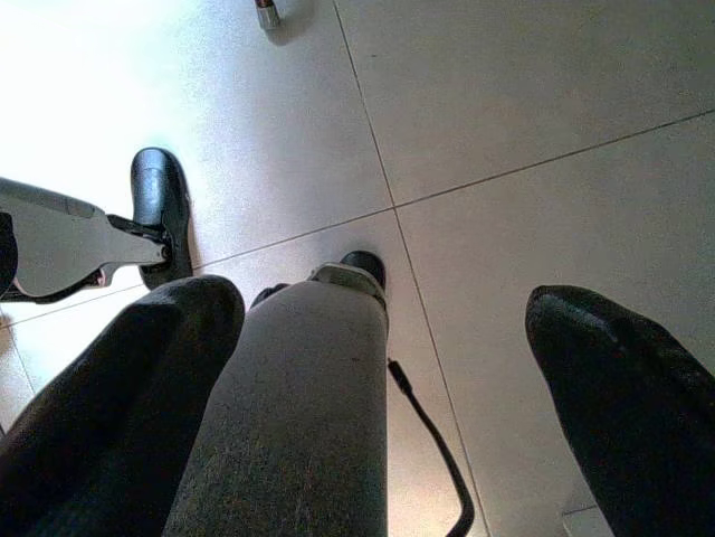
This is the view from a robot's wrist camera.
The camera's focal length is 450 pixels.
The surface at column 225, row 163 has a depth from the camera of 0.583 m.
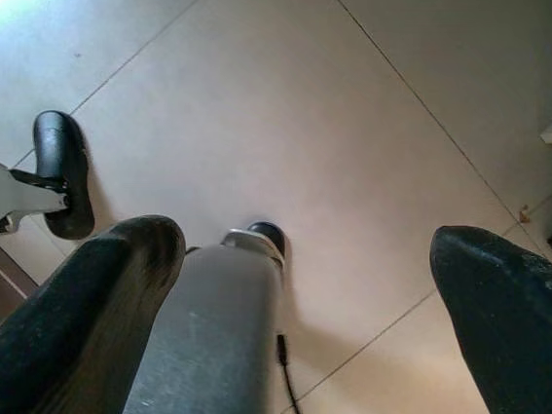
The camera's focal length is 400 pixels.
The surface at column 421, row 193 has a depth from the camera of 0.589 m.
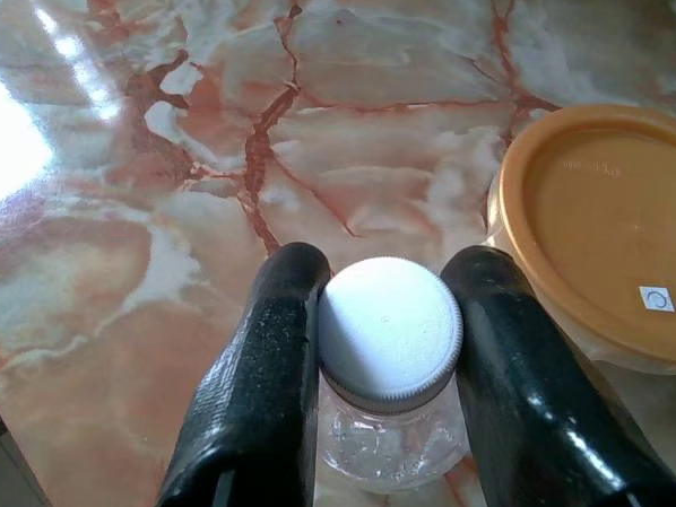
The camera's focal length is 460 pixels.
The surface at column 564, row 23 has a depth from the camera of 0.337 m.
